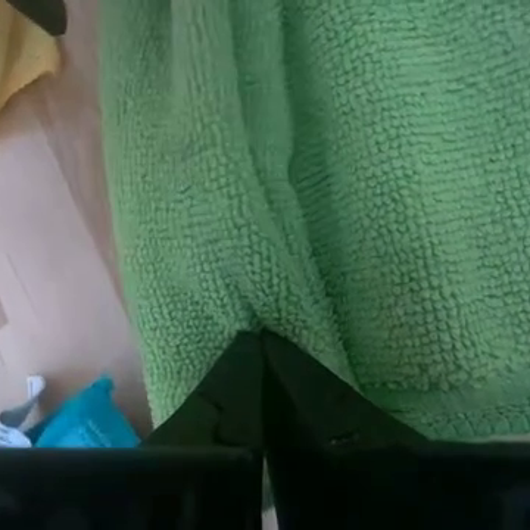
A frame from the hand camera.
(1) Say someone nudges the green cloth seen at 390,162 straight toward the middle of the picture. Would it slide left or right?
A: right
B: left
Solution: B: left
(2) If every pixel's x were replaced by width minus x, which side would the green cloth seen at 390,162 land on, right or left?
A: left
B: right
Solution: A: left
